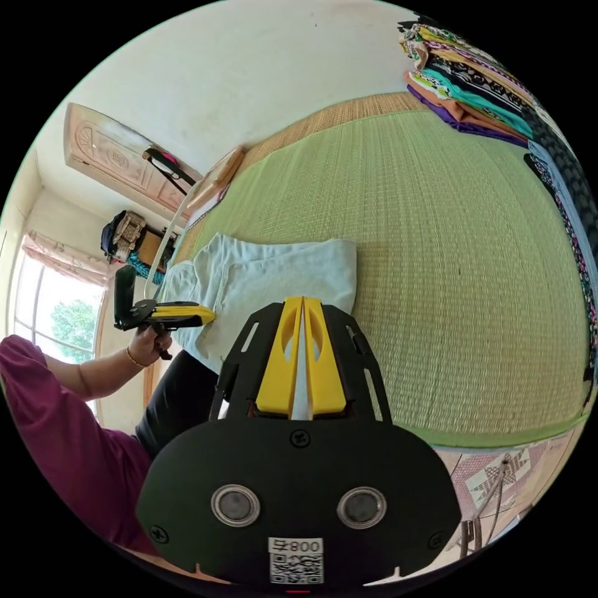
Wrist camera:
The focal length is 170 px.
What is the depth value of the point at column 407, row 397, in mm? Depth: 171mm.
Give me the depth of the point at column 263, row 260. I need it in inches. Estimated at 14.2in.
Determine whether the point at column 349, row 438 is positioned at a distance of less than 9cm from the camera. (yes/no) yes
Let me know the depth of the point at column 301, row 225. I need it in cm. About 34.1cm.
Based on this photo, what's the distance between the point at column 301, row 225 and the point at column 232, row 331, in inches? Best guess: 10.5in.
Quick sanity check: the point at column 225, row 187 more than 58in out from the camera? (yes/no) no
